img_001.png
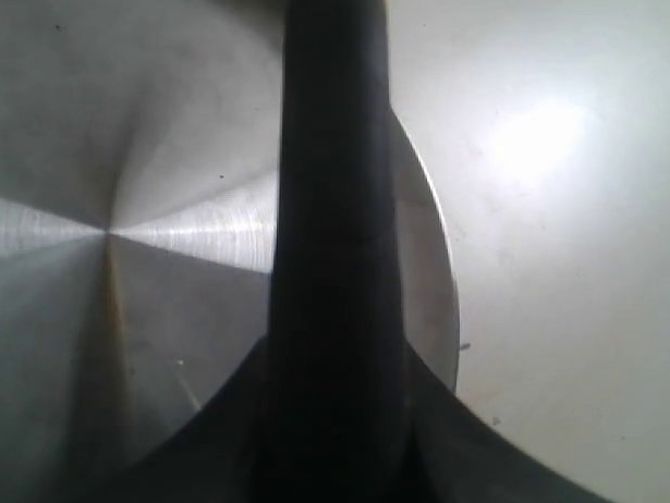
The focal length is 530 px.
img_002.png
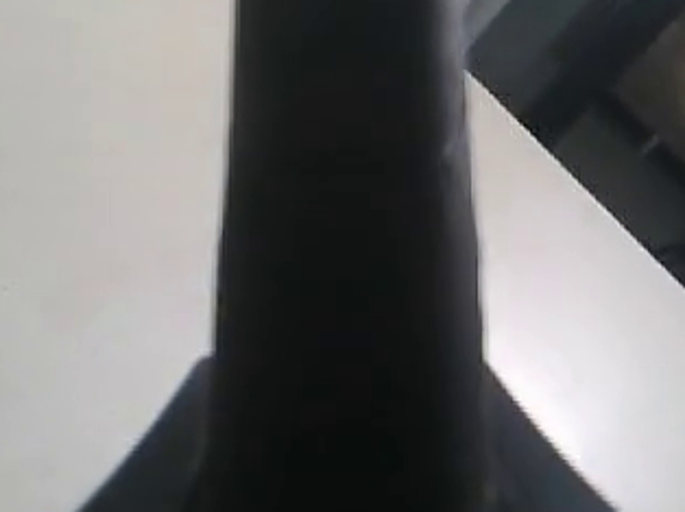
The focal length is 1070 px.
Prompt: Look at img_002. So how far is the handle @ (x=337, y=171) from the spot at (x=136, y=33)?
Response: They're about 58.2 cm apart.

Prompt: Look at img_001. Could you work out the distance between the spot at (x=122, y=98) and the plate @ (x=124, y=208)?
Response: ~4.2 cm

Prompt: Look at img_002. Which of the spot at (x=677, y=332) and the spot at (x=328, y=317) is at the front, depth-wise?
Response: Looks like the spot at (x=328, y=317).

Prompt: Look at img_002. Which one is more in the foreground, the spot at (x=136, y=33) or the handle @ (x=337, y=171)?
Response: The handle @ (x=337, y=171) is closest.

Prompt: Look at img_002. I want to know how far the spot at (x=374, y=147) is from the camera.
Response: Somewhere near 7.0 cm.

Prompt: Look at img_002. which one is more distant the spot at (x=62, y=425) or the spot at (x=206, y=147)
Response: The more distant is the spot at (x=206, y=147).

